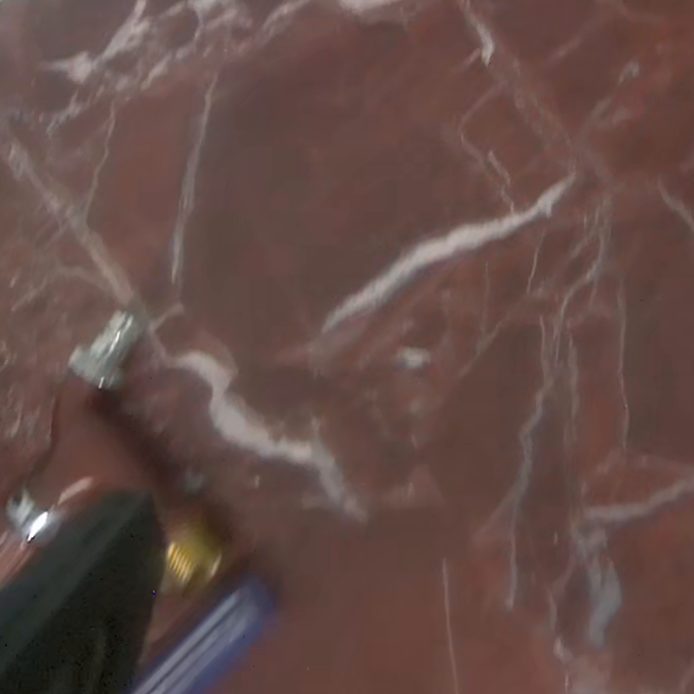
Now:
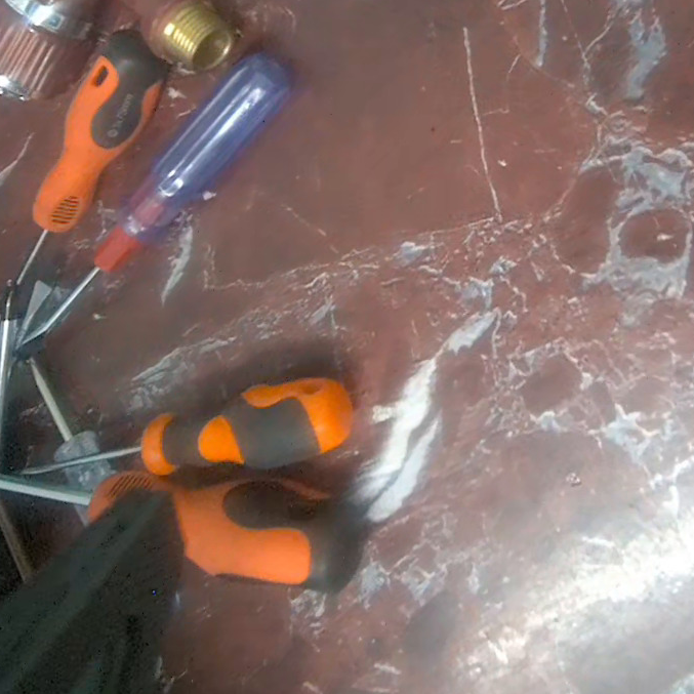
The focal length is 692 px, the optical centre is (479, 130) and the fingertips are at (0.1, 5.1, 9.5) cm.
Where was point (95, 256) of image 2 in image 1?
out of view
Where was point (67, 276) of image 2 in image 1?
out of view
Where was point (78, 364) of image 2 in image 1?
out of view
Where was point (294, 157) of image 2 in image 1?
[268, 691]
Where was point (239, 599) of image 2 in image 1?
out of view
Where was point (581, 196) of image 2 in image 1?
out of view
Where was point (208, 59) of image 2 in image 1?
[198, 580]
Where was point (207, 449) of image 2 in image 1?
out of view
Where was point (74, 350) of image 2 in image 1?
out of view
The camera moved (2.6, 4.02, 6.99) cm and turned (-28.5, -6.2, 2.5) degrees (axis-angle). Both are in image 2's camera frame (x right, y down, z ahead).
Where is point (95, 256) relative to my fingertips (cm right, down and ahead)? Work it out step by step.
Match in image 1: out of view, so can't triangulate
Depth: about 26.7 cm
Right of the camera: about -14.8 cm
Down from the camera: about 4.5 cm
From the fingertips = (right, down, depth) - fingertips = (-14.8, 4.5, 26.7) - (0.1, 5.1, 9.5) = (-14.9, -0.6, 17.2) cm
If I closed now, would that point be between the fingertips? no
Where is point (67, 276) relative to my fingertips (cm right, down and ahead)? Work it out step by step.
Match in image 1: out of view, so can't triangulate
Depth: about 29.3 cm
Right of the camera: about -17.5 cm
Down from the camera: about 5.8 cm
From the fingertips = (right, down, depth) - fingertips = (-17.5, 5.8, 29.3) - (0.1, 5.1, 9.5) = (-17.6, 0.7, 19.8) cm
If I closed now, would that point be between the fingertips? no
